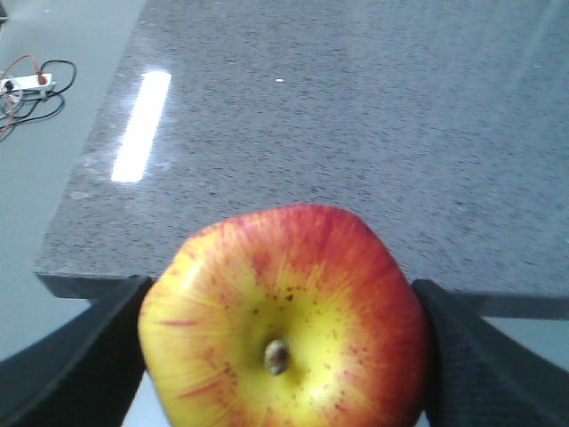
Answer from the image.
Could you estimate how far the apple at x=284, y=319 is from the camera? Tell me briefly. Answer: Measured from the camera, the apple at x=284, y=319 is 0.095 meters away.
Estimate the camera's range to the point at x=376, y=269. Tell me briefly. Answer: The depth of the point at x=376, y=269 is 0.098 meters.
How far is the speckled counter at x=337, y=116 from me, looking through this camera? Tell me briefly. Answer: Looking through the camera, the speckled counter at x=337, y=116 is about 0.443 meters away.
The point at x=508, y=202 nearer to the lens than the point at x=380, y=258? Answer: no
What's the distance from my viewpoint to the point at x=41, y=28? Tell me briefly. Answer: In camera coordinates, the point at x=41, y=28 has a depth of 2.105 meters.
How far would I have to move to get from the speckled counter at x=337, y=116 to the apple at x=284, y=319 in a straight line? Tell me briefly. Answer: Between the speckled counter at x=337, y=116 and the apple at x=284, y=319, the distance is 0.368 meters.
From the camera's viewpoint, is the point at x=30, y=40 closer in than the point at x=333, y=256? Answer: no
